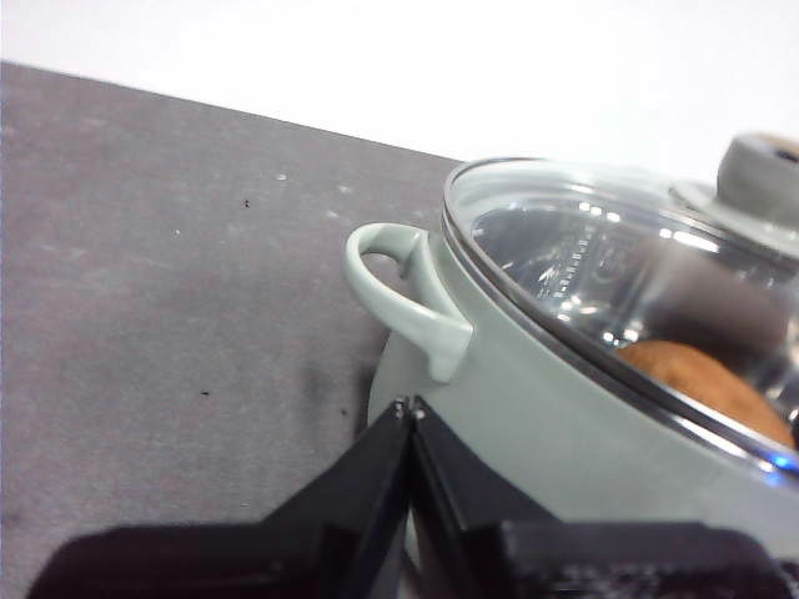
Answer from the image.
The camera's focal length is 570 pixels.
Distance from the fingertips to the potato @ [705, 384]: 19.2 centimetres.
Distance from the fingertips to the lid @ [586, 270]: 25.4 centimetres.
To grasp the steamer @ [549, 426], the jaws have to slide right.
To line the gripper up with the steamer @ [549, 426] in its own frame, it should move 4.1 centimetres to the right and 2.3 centimetres down.
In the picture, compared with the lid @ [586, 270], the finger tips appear lower.
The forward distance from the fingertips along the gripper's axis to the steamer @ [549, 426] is 3.9 centimetres.
